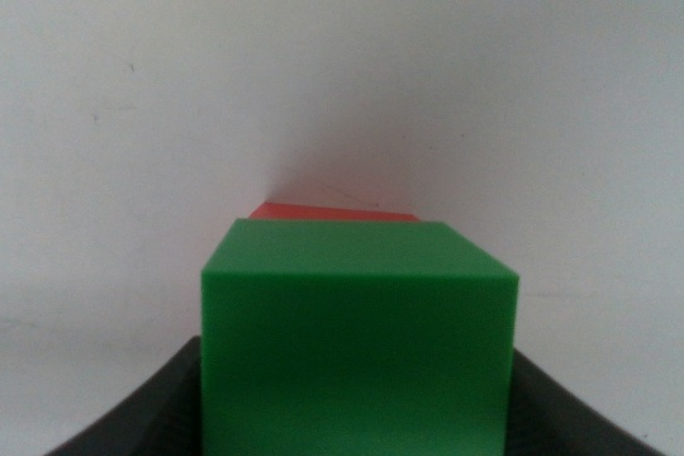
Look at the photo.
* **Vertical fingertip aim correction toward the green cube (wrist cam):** up
